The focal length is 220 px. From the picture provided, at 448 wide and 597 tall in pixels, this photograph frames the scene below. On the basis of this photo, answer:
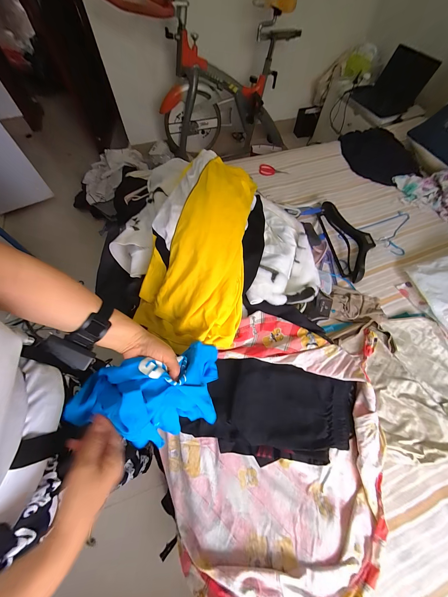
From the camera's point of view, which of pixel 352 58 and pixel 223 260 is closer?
pixel 223 260

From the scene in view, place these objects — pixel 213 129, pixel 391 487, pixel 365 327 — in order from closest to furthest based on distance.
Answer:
pixel 391 487 → pixel 365 327 → pixel 213 129

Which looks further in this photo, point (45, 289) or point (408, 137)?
point (408, 137)

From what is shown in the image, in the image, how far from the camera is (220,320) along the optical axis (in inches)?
23.57

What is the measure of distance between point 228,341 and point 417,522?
0.639 m

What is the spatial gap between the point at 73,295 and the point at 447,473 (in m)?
0.981

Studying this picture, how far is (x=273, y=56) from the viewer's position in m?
1.595

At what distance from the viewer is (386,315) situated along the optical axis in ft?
2.669

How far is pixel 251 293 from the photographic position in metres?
0.673

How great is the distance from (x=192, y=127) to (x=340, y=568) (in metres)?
2.359

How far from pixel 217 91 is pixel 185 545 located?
2.333 meters

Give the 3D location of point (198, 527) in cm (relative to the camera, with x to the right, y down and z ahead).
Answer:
(-6.3, 56.6, 54.7)

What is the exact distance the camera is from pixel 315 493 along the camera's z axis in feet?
1.843

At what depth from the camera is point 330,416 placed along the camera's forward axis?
594 millimetres

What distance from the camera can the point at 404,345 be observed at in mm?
763

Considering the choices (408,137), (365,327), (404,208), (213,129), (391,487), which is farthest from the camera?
(213,129)

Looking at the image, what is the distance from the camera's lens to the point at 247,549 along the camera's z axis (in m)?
0.514

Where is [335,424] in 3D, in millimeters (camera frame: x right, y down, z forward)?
(297, 335, 588)

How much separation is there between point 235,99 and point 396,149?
46.74 inches

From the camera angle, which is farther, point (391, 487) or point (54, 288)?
point (391, 487)

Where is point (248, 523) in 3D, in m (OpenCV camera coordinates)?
(0.059, 0.546, 0.537)

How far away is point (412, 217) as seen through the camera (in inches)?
43.20

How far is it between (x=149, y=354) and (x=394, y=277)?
0.997 m
